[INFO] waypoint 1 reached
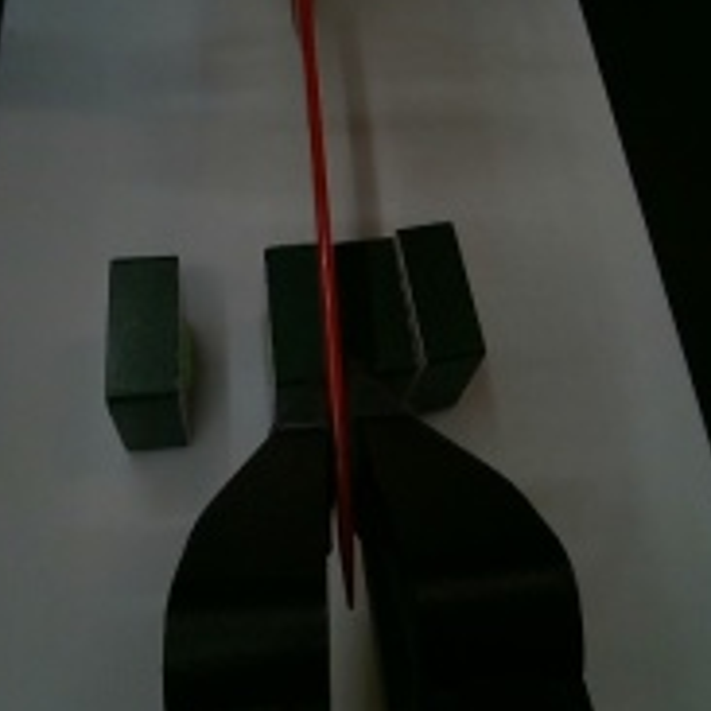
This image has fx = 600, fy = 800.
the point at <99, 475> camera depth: 19 centimetres
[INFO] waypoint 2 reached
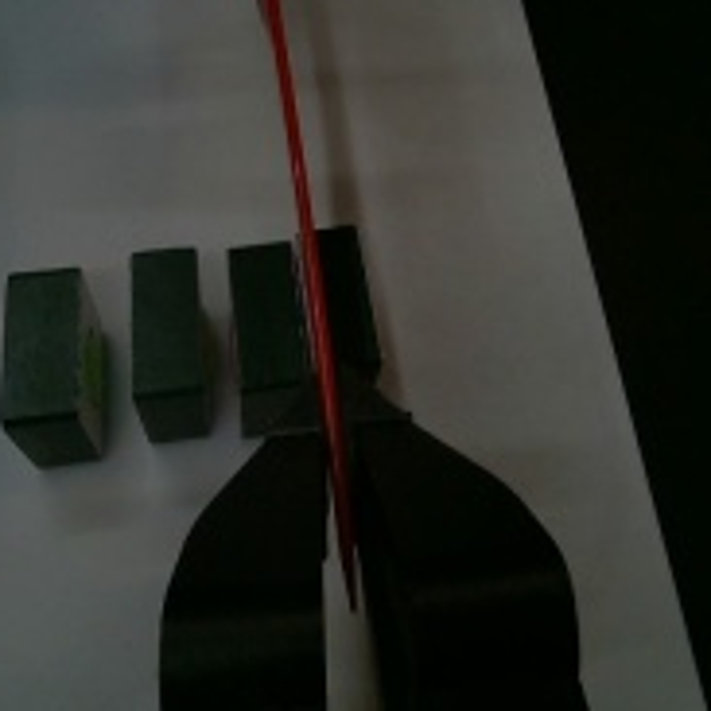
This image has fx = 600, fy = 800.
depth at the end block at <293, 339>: 17 centimetres
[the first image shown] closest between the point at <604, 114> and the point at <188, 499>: the point at <188, 499>
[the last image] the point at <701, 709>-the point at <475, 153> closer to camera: the point at <701, 709>
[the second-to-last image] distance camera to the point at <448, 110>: 26 centimetres
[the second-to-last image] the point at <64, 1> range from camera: 25 centimetres
